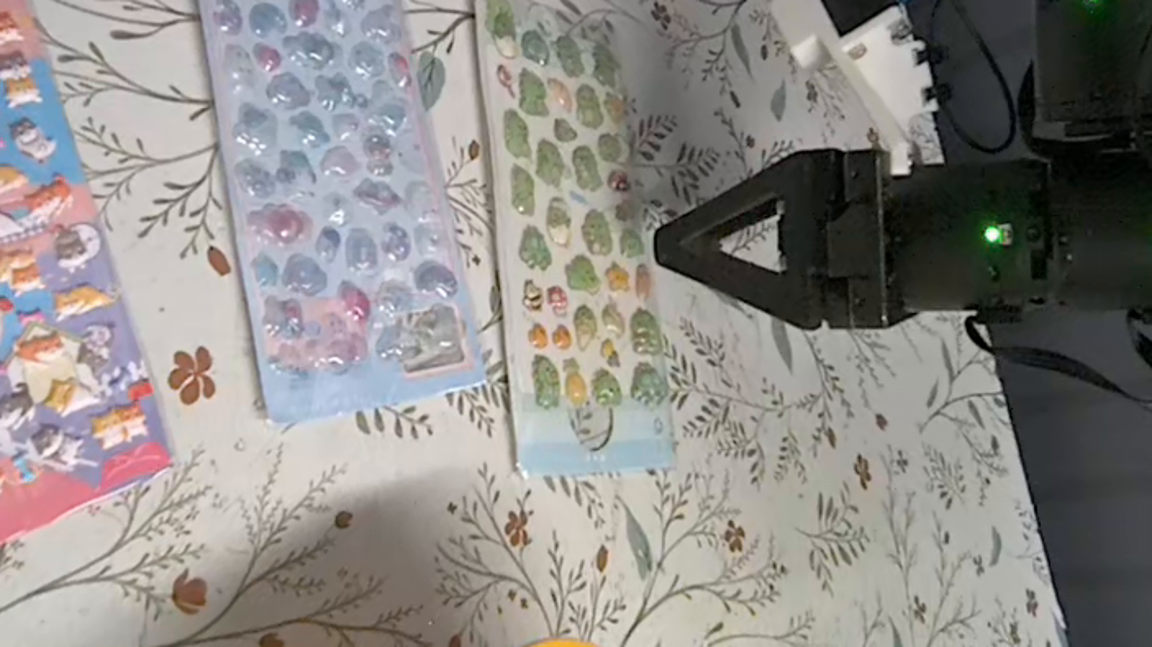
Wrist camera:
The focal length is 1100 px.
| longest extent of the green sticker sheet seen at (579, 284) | 196 millimetres. |
